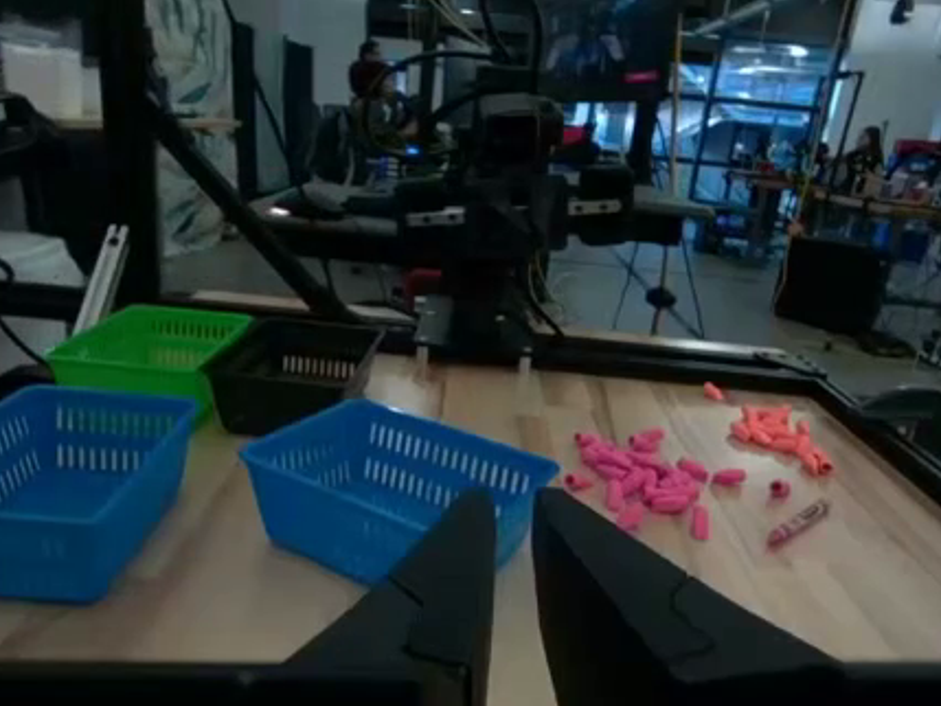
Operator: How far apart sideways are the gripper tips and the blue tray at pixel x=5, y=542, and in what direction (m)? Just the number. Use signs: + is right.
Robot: -0.213
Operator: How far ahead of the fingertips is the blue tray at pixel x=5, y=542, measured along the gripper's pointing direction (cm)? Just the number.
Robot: 18.2
